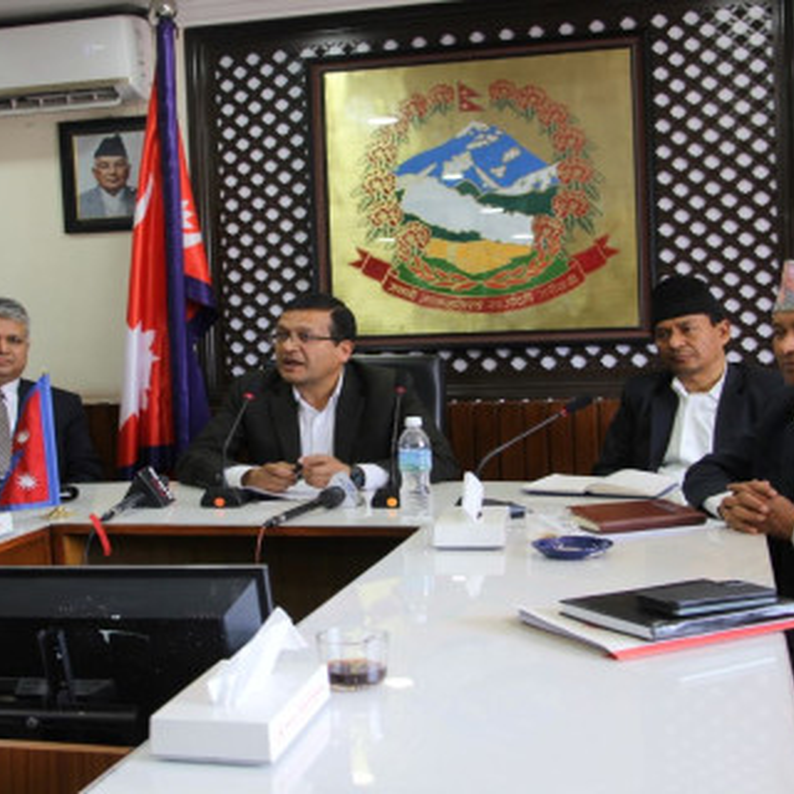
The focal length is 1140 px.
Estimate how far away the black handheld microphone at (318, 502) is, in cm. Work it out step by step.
Edge pixels: (263, 523), (347, 495)
True size across the view ≈ 20.0 cm
Apparent size = sqrt((347 - 263)^2 + (523 - 495)^2) = 89 px
Depth = focal length * true size / apparent size = 1140 * 20.0 / 89 = 256.2 cm
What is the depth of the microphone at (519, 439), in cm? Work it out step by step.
Edge pixels: (459, 501), (589, 395)
True size across the view ≈ 34.7 cm
Apparent size = sqrt((589 - 459)^2 + (501 - 395)^2) = 168 px
Depth = focal length * true size / apparent size = 1140 * 34.7 / 168 = 235.5 cm
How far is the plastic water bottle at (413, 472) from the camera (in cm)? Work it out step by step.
Edge pixels: (415, 416), (415, 517)
True size across the view ≈ 22.5 cm
Apparent size = 517 - 416 = 101 px
Depth = focal length * true size / apparent size = 1140 * 22.5 / 101 = 254.0 cm
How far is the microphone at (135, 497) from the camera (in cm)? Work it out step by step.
Edge pixels: (98, 516), (173, 498)
True size across the view ≈ 18.6 cm
Apparent size = sqrt((173 - 98)^2 + (516 - 498)^2) = 77 px
Depth = focal length * true size / apparent size = 1140 * 18.6 / 77 = 275.4 cm
